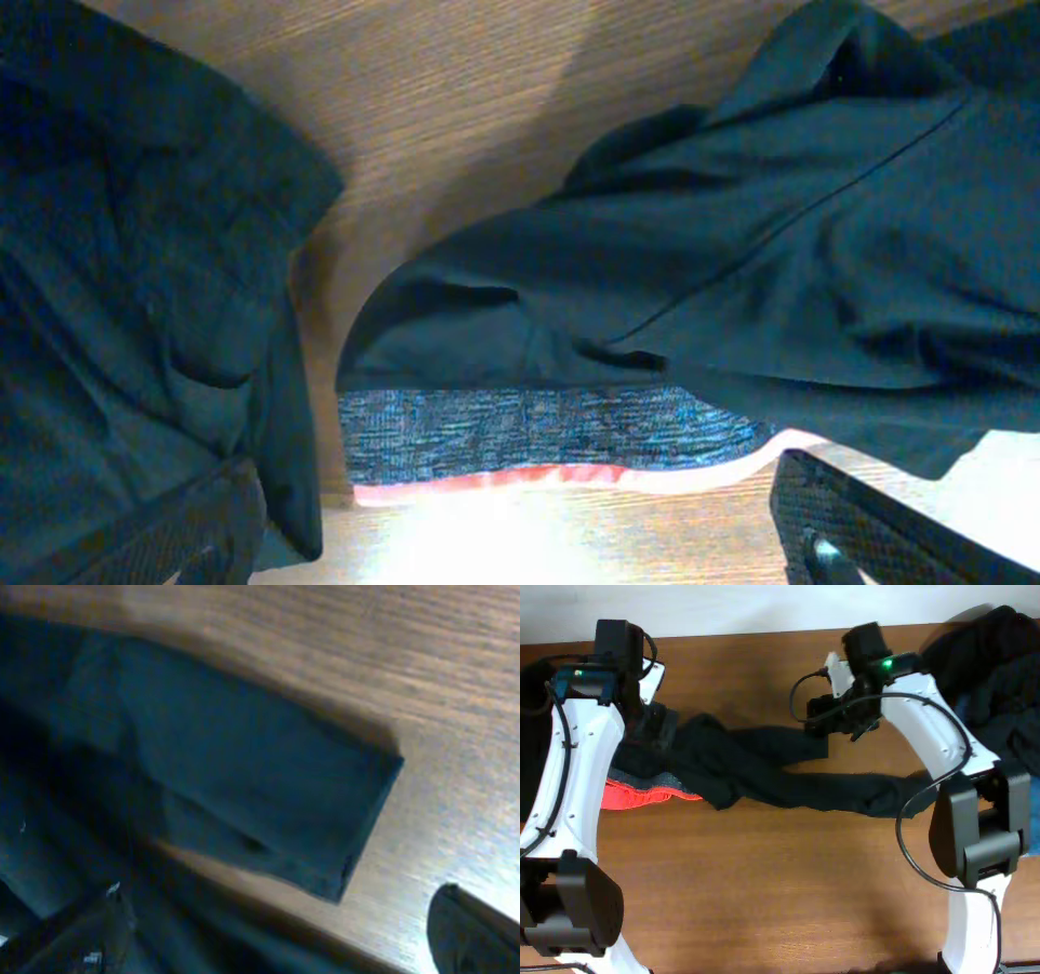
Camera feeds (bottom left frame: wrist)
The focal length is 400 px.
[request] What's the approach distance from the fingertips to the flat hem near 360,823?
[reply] 0.063 metres
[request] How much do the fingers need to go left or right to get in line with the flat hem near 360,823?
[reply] right: 0.033 metres
